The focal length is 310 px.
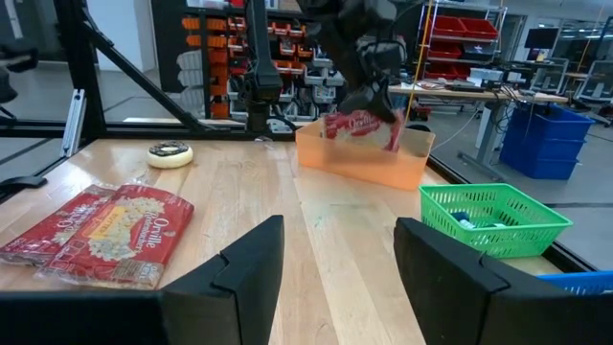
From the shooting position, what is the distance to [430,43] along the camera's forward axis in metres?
3.48

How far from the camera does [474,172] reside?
2801 mm

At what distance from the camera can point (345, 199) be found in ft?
1.70

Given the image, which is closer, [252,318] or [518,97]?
[252,318]

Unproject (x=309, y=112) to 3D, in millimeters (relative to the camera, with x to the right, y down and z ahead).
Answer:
(11, -499, 2535)

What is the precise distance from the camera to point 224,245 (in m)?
0.39

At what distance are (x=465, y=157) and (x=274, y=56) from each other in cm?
208.2

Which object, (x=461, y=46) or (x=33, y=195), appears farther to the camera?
(x=461, y=46)

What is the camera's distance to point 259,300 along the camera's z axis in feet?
0.24

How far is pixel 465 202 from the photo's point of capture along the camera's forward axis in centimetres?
46.8

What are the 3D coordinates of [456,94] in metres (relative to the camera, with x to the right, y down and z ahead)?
(1.148, -0.615, 2.390)

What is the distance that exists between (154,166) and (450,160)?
9.661 ft

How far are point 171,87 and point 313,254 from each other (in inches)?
144.33

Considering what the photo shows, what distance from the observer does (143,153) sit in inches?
25.38

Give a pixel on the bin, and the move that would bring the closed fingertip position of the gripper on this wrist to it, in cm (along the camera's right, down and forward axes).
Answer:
(364, 163), offset (9.3, -3.8, 46.4)

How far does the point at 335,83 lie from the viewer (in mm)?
2370

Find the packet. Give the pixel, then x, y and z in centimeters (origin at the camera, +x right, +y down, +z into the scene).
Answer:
(360,125), at (9.6, -9.0, 57.2)

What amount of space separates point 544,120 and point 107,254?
3203mm

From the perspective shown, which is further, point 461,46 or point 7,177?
point 461,46
